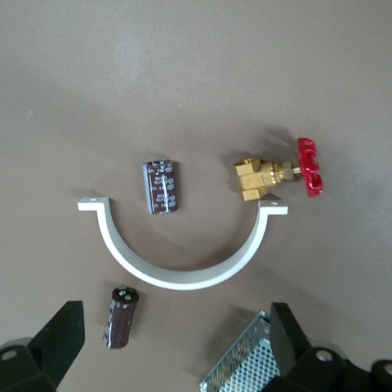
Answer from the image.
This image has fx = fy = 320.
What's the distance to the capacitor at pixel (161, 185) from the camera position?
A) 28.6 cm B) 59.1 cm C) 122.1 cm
A
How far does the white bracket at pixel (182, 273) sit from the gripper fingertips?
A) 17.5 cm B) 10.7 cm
A
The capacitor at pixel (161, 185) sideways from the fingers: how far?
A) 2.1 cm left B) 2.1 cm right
A
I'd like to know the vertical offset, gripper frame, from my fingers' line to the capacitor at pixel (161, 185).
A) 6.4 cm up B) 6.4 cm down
A
